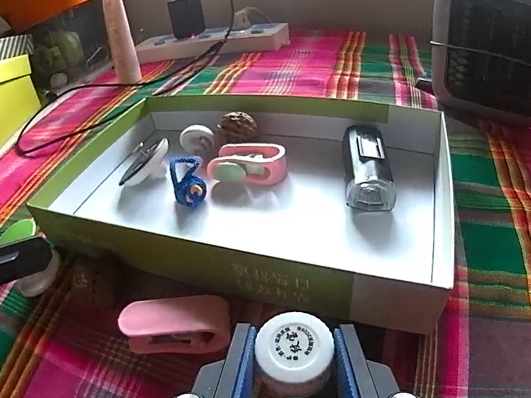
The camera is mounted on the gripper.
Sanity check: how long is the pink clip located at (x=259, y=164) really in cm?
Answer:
5.0 cm
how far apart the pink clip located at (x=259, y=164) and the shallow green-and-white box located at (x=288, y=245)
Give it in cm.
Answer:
5.8 cm
